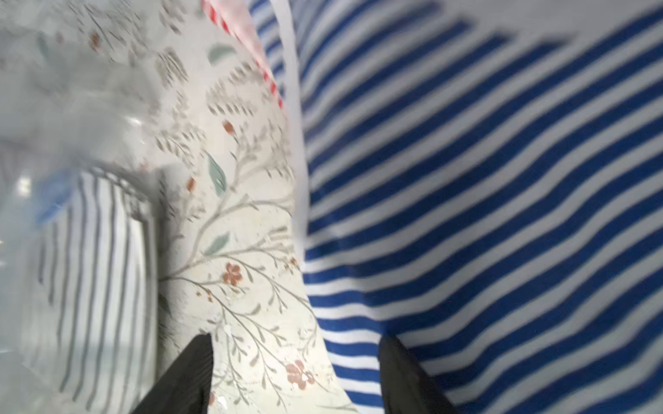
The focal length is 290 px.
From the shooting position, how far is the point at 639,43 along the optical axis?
8.4 centimetres

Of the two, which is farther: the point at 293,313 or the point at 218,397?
the point at 218,397

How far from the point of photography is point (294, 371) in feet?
0.639

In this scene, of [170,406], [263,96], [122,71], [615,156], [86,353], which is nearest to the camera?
[170,406]

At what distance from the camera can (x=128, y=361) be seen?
0.231 metres

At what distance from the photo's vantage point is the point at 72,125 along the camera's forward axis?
0.730 feet

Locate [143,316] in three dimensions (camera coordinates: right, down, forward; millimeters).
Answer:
(-152, 81, 222)

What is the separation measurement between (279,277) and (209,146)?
0.319ft

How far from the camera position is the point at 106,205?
22.0 cm

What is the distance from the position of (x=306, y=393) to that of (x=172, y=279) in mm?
122

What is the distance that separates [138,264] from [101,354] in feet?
0.302

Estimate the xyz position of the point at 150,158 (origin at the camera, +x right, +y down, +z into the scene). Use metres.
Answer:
(-0.140, -0.035, 0.206)

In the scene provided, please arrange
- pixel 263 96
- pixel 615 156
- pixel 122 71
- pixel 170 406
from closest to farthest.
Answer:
pixel 170 406, pixel 615 156, pixel 263 96, pixel 122 71

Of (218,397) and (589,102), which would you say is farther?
(218,397)

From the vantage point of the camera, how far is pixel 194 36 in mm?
185

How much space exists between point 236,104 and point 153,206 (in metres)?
0.102

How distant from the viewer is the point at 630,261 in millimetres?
89

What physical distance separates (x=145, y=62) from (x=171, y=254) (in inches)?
5.39

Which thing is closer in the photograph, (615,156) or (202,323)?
(615,156)

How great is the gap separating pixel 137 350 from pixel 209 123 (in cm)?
18.3

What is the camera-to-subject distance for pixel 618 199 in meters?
0.088

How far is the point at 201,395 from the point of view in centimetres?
8.5

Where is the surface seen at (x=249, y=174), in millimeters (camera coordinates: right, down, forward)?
(-56, -21, 187)
